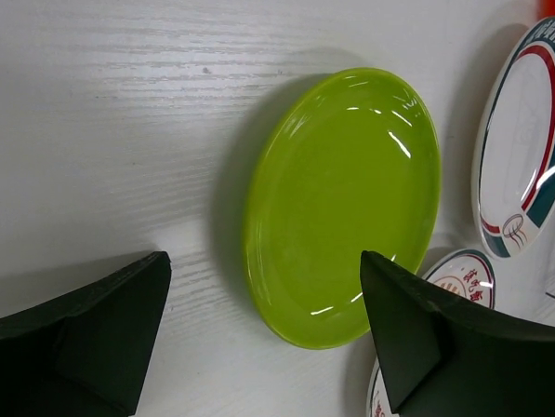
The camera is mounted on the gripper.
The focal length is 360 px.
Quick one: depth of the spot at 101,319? around 3.7 inches
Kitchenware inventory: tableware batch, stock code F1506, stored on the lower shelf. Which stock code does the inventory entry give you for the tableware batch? F1506
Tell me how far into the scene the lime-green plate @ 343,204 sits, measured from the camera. around 7.9 inches
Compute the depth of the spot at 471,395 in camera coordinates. around 2.6 inches
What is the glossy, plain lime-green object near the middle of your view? A plate
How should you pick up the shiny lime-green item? Grip it gently by the rim, as its glossy surface may be slippery.
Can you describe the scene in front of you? A glossy lime-green plate lies on a pale, wood-grained surface, with my two dark gripper fingers reaching in from the bottom. To the right are white dishes with coloured bands and red markings, some partly out of view. A bit of something red shows in the top right corner.
